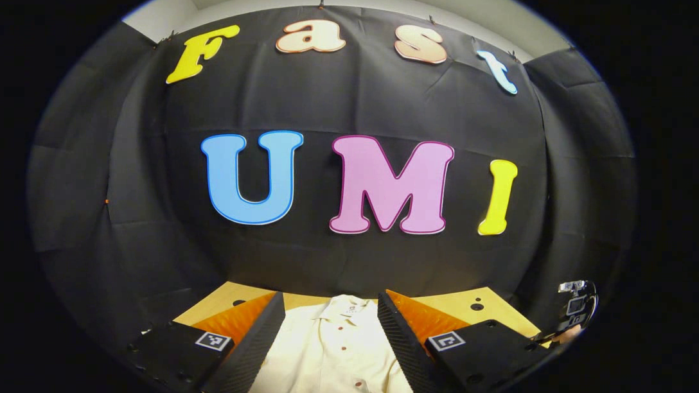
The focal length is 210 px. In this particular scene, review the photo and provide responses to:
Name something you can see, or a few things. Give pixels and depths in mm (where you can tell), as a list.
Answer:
- garment (333, 362)
- black cloth wall (333, 110): 536 mm

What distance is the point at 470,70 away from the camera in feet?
1.619

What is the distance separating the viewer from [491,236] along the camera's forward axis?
0.615 m

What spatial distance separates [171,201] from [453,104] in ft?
3.537

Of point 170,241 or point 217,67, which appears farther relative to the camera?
point 170,241

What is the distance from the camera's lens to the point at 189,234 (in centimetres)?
61.6

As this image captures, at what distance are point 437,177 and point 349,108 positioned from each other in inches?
13.25

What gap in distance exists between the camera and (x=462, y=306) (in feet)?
1.858

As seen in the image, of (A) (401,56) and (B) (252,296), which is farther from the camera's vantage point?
(B) (252,296)

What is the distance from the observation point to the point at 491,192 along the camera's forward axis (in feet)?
1.904

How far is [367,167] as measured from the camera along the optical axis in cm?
56.2

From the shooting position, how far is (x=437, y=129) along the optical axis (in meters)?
0.542

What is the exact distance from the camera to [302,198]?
0.588 metres

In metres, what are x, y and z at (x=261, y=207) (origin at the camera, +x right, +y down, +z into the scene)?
(-0.264, 0.036, 0.578)

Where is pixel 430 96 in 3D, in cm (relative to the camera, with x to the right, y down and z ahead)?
(25.4, -34.6, 52.2)

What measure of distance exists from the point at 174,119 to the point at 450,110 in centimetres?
96.4

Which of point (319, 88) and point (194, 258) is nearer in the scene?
point (319, 88)

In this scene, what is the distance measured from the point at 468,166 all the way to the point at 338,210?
0.436 m
